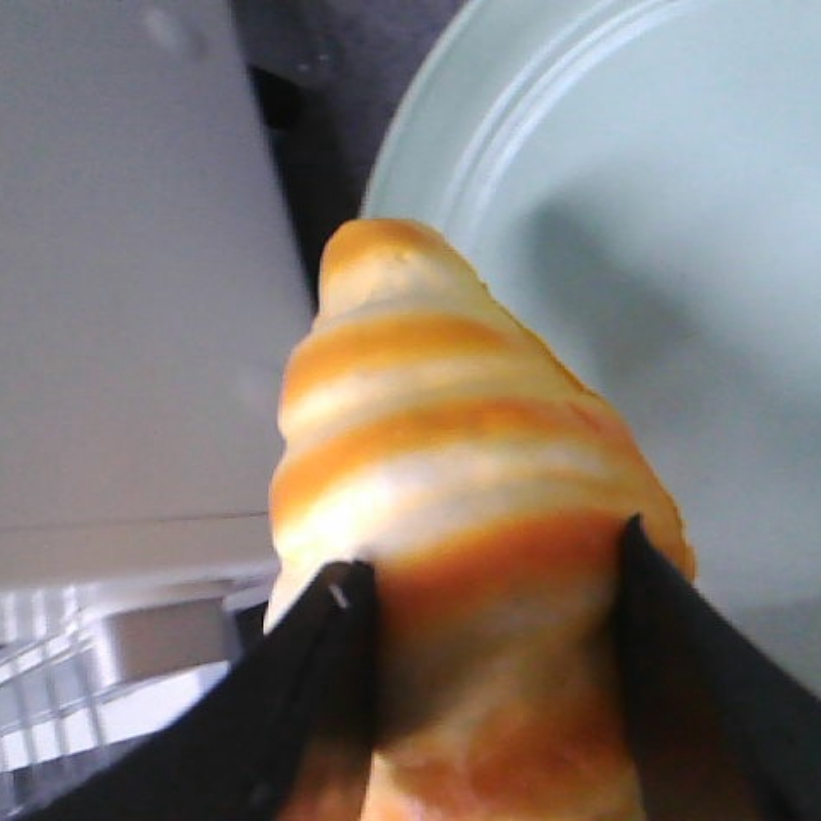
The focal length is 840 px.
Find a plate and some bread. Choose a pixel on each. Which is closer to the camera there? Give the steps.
Plate: pixel (753, 209), depth: about 19.4 cm
Bread: pixel (454, 460), depth: about 10.9 cm
Comparison: 10.9 < 19.4
Closer to the camera: bread
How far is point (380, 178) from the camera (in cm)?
24.1
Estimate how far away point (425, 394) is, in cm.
11.6
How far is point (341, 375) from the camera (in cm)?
12.2
